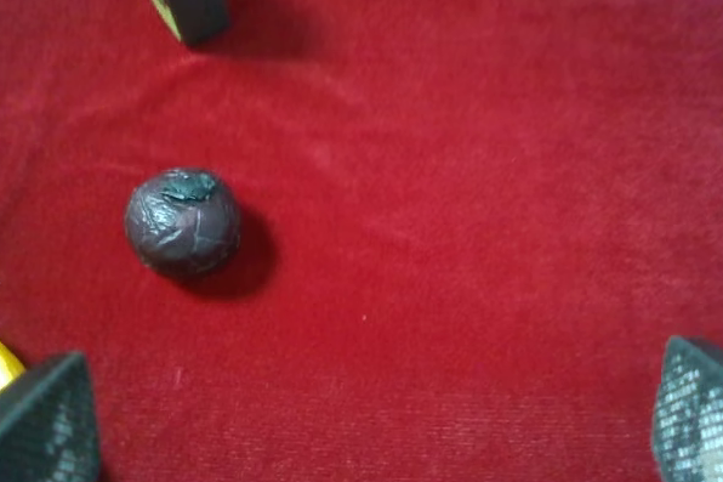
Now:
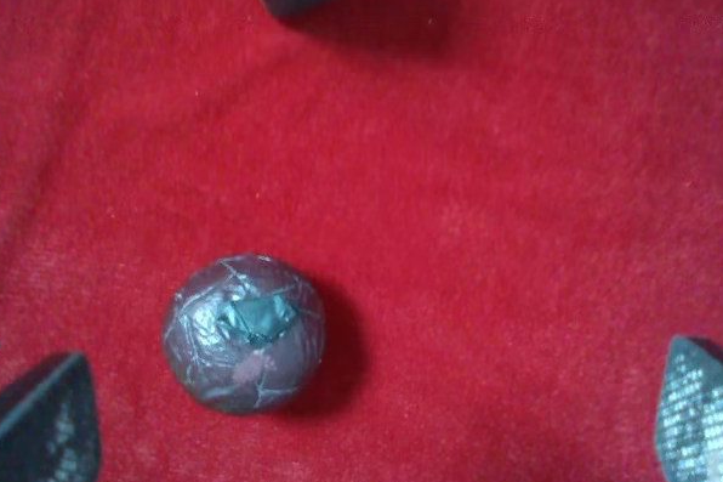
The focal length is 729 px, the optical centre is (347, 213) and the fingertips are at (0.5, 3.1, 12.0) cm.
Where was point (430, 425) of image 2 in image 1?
[327, 292]
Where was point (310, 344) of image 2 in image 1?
[228, 208]
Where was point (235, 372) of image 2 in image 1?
[177, 221]
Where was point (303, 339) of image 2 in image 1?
[223, 204]
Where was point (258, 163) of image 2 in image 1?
[184, 135]
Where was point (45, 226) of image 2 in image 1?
[33, 196]
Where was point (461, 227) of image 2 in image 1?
[330, 155]
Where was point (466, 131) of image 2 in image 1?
[324, 98]
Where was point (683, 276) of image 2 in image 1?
[482, 164]
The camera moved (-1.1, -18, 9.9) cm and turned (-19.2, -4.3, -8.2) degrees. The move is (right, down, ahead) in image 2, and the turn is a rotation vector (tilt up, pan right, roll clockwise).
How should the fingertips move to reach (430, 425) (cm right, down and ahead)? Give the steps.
Match in image 1: (327, 292)
Lens distortion: small
Without the rotation = (327, 292) rotated by (19.2, 4.3, 8.2) degrees = (389, 45)
Shift in y = 45 - 425 = -380 px
Pixels from centre = 45 - 213 = -168 px
Depth = (focal length * move down - pixels from centre * move ahead) / shift = (729 * (-18) - (-168) * 9.9) / (-380) = (-13122 - (-1663.2)) / (-380) = -11458.8 / (-380) = 30.2 cm
Right of the camera = (x - centre x) * depth / focal length = (430 - 347) * 30.2 / 729 = 3.4 cm
Down from the camera = (y - centre y) * depth / focal length = (425 - 213) * 30.2 / 729 = 8.8 cm
Offset = (right, down, depth) - fingertips = (3.4, 8.8, 30.2) - (0.5, 3.1, 12.0) = (2.9, 5.7, 18.2) cm
Would closing now pinch that exact spot? no
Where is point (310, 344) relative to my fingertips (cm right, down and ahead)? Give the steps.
Match in image 1: (228, 208)
Lens distortion: small
Without the rotation = (228, 208) rotated by (19.2, 4.3, 8.2) degrees = (298, -59)
Shift in y = -59 - 344 = -403 px
Pixels from centre = -59 - 213 = -272 px
Depth = (focal length * move down - pixels from centre * move ahead) / shift = (729 * (-18) - (-272) * 9.9) / (-403) = (-13122 - (-2692.8)) / (-403) = -10429.2 / (-403) = 25.9 cm
Right of the camera = (x - centre x) * depth / focal length = (310 - 347) * 25.9 / 729 = -1.3 cm
Down from the camera = (y - centre y) * depth / focal length = (344 - 213) * 25.9 / 729 = 4.7 cm
Offset = (right, down, depth) - fingertips = (-1.3, 4.7, 25.9) - (0.5, 3.1, 12.0) = (-1.8, 1.6, 13.9) cm
Would closing now pinch that exact spot? no
